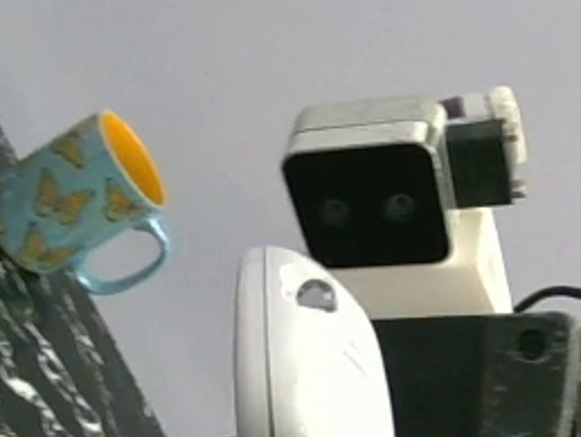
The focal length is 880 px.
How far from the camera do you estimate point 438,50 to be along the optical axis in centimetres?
79.8

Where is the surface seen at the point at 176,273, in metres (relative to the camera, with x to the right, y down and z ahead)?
(-0.106, 0.053, 0.836)

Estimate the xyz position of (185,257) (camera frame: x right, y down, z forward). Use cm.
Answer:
(-9.7, 3.8, 83.5)

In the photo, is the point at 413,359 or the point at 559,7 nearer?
the point at 413,359

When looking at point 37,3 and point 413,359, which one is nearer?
point 413,359

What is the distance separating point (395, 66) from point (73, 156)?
304mm

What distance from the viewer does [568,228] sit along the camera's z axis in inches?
30.36

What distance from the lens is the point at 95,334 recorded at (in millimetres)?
745

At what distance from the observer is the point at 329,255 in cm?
24.7

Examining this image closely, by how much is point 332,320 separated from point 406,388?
0.109 m

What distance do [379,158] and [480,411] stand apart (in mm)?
69

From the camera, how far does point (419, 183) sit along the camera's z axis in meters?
0.229

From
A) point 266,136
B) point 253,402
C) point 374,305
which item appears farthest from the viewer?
point 266,136

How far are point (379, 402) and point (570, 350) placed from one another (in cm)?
10.9

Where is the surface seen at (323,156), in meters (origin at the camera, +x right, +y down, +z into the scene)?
(0.009, -0.015, 0.230)

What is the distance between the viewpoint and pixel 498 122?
0.226m

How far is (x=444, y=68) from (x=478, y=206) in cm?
57.9

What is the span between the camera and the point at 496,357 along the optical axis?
8.22 inches

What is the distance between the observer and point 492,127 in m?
0.226

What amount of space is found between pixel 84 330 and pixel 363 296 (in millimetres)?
515

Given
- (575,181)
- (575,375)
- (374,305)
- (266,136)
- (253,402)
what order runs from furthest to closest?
(266,136) > (575,181) > (374,305) > (575,375) > (253,402)

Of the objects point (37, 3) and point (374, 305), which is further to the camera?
point (37, 3)

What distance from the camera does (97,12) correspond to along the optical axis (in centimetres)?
85.8
